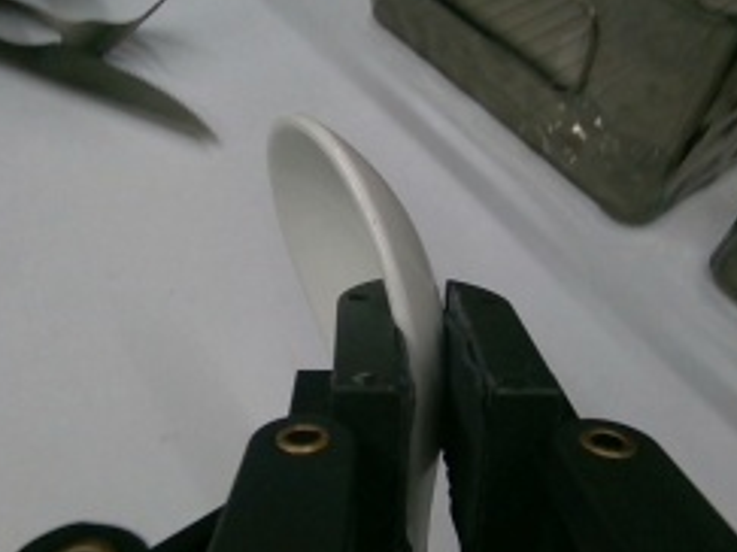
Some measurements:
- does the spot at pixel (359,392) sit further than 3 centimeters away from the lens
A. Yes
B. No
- A
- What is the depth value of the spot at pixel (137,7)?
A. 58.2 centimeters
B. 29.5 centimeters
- B
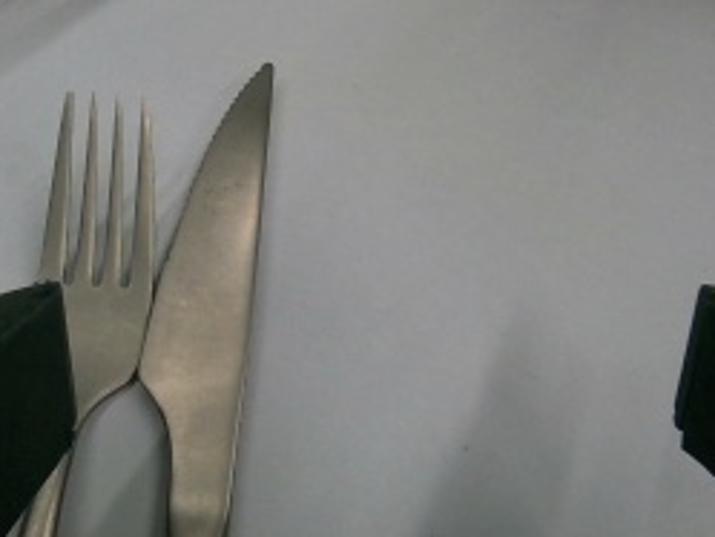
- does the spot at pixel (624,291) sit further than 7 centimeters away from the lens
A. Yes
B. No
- A
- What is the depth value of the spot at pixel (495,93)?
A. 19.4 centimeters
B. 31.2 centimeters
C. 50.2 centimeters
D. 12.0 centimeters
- A
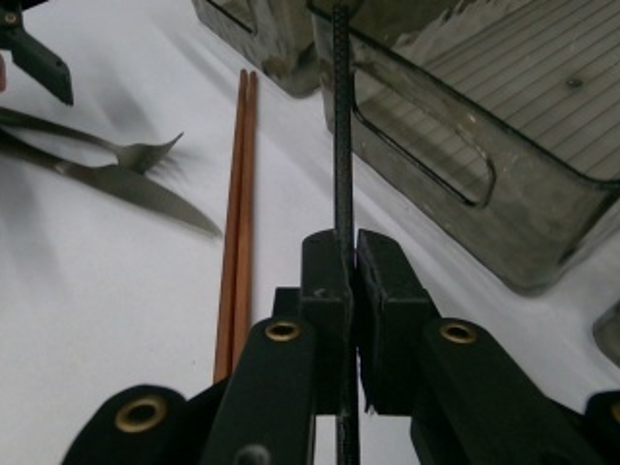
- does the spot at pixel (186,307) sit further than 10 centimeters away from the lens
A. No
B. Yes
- B
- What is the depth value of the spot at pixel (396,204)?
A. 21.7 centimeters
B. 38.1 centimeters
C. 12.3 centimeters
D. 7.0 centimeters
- A
